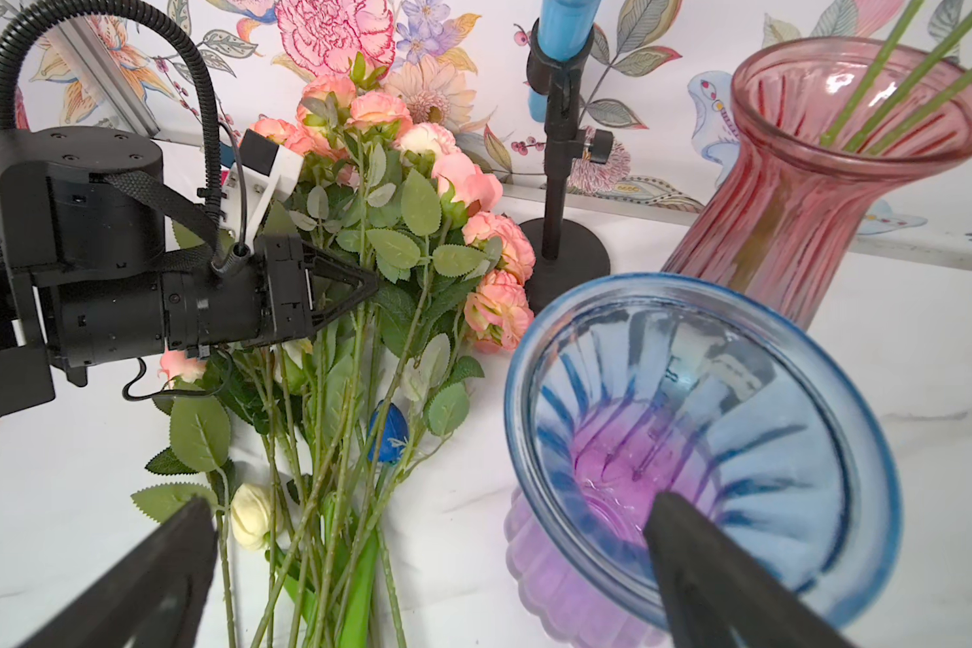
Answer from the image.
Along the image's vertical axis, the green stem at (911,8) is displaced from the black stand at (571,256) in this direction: up.
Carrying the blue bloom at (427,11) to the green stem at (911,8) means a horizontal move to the right in the frame.
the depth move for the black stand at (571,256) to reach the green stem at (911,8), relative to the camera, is closer
